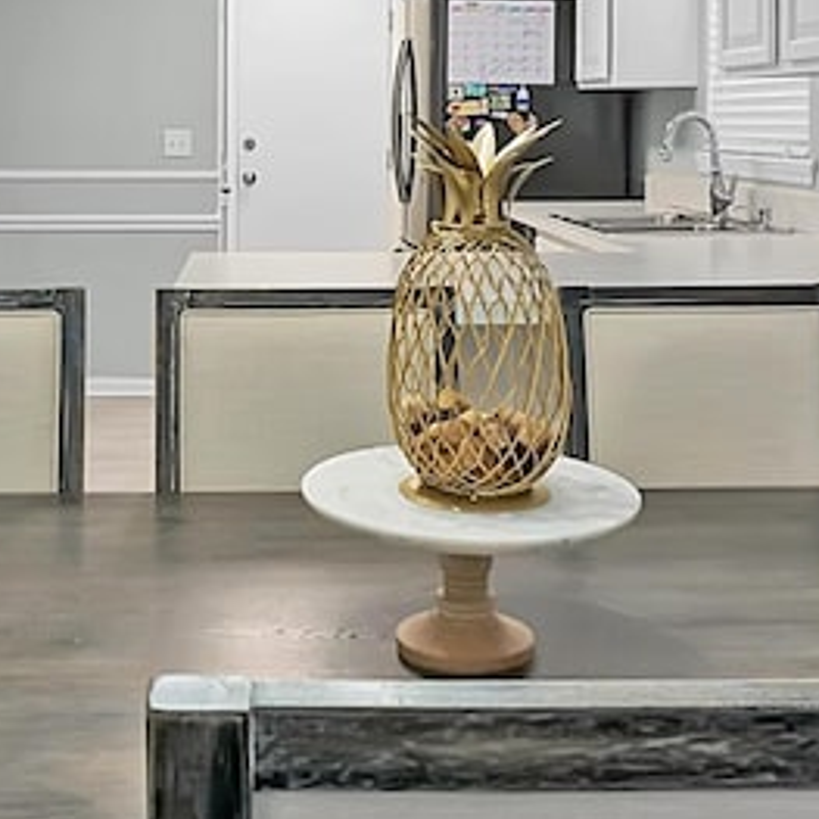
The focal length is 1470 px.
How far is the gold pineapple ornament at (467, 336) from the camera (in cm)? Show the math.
Endpoints: (474, 135), (479, 503)
Physical size ≈ 31.7 cm
Apparent size = √((479 - 474)² + (503 - 135)²) = 368 px
Depth = focal length · physical size / apparent size = 1470 · 31.7 / 368 = 126.6 cm
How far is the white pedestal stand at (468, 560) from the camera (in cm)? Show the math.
Endpoints: (299, 486), (643, 507)
Physical size ≈ 28.0 cm
Apparent size = √((643 - 299)² + (507 - 486)²) = 345 px
Depth = focal length · physical size / apparent size = 1470 · 28.0 / 345 = 119.3 cm
